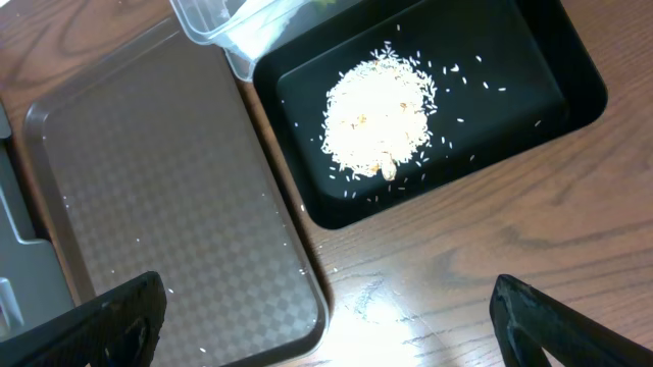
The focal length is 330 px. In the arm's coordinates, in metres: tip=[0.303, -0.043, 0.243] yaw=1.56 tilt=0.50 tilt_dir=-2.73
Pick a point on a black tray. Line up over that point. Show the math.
Black tray: pixel (582, 97)
Going straight down, the gripper lands at: (378, 221)
Gap right in the image ≈ 0.179 m
Gap up in the image ≈ 0.115 m
Image right, in the arm's axes = (cos(yaw), sin(yaw)) = (cos(1.56), sin(1.56)) = (0.011, 1.000)
Image up, in the arm's axes = (-sin(yaw), cos(yaw)) = (-1.000, 0.011)
Move = gap right × image right + gap up × image up = 0.179 × (0.011, 1.000) + 0.115 × (-1.000, 0.011) = (-0.113, 0.180) m
Target = tip + move = (0.303, -0.043) + (-0.113, 0.180) = (0.190, 0.137) m
Length of the move = √((-0.113)² + 0.180²) = 0.213 m
Lined up before the move (within 0.02 m)? 0.213 ≥ 0.02, so no
